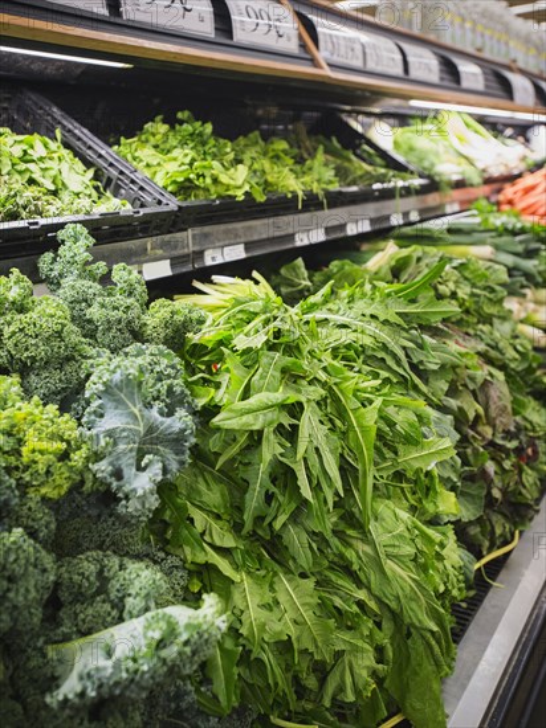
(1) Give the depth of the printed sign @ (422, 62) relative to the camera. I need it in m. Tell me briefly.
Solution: The estimated depth of the printed sign @ (422, 62) from the camera is 2.821m.
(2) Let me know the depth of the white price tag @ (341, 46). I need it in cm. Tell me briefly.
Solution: The white price tag @ (341, 46) sits 247.2cm from the camera.
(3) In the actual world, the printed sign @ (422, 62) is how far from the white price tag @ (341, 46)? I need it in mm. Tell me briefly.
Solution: As the crow flies, the printed sign @ (422, 62) to the white price tag @ (341, 46) is 424mm.
